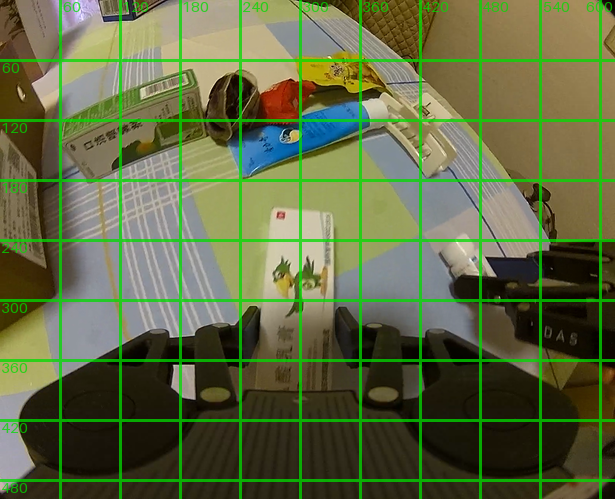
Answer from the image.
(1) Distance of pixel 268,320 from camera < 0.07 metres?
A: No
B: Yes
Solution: A
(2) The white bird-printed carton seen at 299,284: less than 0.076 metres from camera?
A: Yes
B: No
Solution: B
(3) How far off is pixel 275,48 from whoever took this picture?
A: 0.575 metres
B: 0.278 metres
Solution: B
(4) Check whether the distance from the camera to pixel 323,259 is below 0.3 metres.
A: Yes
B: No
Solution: A
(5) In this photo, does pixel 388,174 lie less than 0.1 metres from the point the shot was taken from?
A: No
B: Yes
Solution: A
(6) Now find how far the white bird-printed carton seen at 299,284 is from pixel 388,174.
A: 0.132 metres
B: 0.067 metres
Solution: A
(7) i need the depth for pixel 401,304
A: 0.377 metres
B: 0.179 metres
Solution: B
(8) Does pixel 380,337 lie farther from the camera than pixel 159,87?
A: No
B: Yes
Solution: A
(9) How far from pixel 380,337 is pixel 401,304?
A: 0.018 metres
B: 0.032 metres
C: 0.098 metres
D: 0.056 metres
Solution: C
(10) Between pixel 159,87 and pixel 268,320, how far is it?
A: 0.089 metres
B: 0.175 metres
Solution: B
